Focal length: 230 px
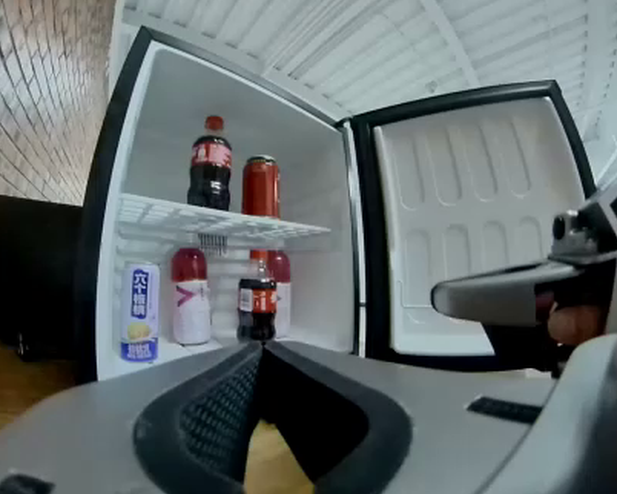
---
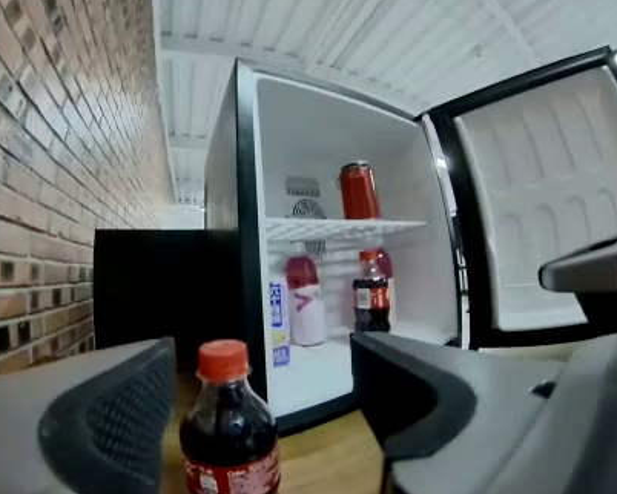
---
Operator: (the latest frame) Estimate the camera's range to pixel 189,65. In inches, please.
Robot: 59.7in
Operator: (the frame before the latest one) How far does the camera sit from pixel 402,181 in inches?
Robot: 15.5in
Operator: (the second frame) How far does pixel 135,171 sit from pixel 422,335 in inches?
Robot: 58.5in
